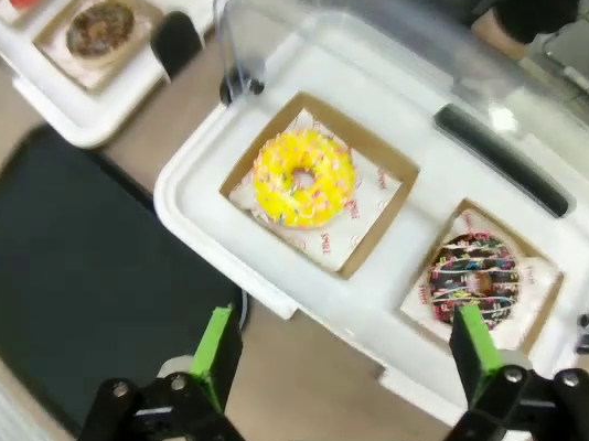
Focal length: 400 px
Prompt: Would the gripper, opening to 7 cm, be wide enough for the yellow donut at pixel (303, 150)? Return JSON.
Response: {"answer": false}

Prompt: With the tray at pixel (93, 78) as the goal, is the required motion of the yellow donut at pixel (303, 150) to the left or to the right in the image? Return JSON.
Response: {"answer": "left"}

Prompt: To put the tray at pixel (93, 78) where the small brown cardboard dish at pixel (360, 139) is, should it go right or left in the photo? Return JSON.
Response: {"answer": "right"}

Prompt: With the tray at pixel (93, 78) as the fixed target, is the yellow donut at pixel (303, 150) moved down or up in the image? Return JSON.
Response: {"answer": "up"}

